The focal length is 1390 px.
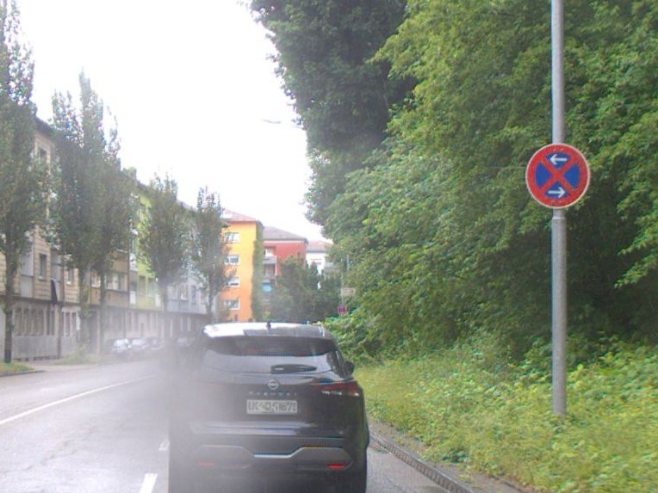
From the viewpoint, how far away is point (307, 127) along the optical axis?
4749 cm

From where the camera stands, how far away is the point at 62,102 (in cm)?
7444

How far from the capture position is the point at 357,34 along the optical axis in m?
43.9

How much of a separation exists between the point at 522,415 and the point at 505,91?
6.08m

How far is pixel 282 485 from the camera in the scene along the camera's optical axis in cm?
1160

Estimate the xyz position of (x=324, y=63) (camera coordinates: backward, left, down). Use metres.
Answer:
(-44.30, 0.18, -5.49)

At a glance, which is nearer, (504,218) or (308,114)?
(504,218)

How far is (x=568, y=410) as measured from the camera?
13619mm

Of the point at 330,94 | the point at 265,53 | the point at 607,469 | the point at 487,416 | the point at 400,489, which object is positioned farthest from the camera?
the point at 265,53

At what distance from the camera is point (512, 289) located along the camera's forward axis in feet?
72.4

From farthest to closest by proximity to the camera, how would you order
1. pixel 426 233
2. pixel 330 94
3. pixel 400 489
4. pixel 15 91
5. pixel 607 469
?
1. pixel 15 91
2. pixel 330 94
3. pixel 426 233
4. pixel 400 489
5. pixel 607 469

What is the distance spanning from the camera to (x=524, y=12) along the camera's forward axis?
1919cm

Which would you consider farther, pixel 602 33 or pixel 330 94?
pixel 330 94

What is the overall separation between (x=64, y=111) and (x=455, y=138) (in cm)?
5531

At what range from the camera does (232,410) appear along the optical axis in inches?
455

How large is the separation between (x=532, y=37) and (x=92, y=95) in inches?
2224

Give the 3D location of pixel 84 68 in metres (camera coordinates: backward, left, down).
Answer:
(-74.57, 13.15, -9.16)

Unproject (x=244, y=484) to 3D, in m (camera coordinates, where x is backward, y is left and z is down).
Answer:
(-11.60, 0.71, 1.91)

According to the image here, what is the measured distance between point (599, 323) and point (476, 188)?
12.3 ft

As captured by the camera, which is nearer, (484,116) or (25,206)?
(484,116)

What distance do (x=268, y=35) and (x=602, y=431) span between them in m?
33.2

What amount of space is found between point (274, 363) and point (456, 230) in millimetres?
9154

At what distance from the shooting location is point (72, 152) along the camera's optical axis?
7391 cm
